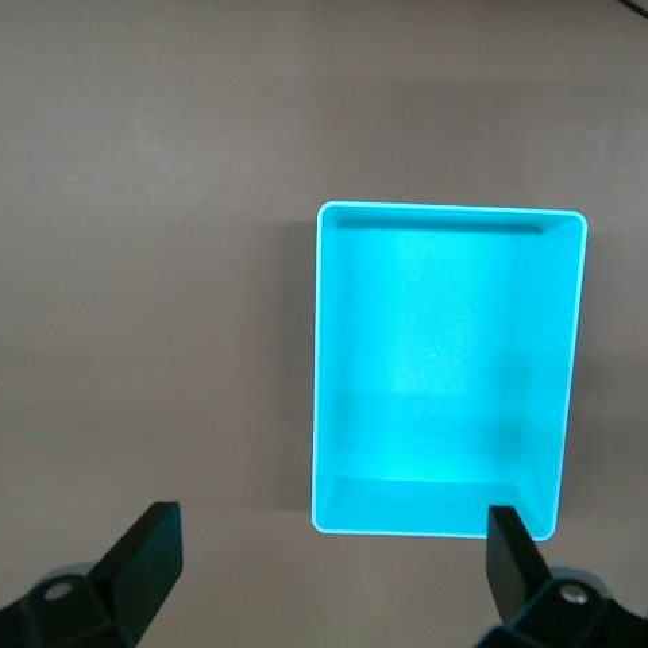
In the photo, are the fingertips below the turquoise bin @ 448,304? Yes.
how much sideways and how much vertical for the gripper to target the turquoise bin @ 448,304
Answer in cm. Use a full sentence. Relative to where the gripper currently aims, the turquoise bin @ 448,304 lies 9.7 cm right and 3.6 cm up.
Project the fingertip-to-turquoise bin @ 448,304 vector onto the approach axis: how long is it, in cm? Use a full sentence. The remaining forward travel before the fingers are even with the turquoise bin @ 448,304 is 40.9 cm.
